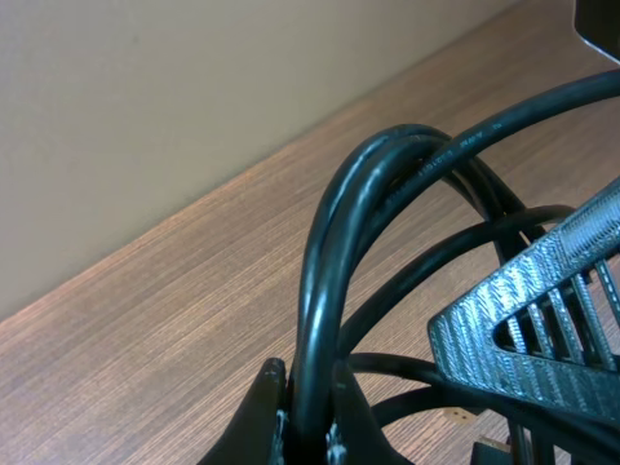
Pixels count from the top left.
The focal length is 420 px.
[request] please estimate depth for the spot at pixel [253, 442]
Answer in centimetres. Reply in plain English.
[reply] The spot at pixel [253, 442] lies at roughly 5.9 cm from the camera.
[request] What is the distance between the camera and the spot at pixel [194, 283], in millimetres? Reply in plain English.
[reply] Along the camera's viewing axis, the spot at pixel [194, 283] is 450 mm out.
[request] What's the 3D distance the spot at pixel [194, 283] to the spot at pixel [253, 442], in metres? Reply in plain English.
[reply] The estimated distance from the spot at pixel [253, 442] to the spot at pixel [194, 283] is 0.409 m.
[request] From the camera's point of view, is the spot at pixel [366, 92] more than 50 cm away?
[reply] yes
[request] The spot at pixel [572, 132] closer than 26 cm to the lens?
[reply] no
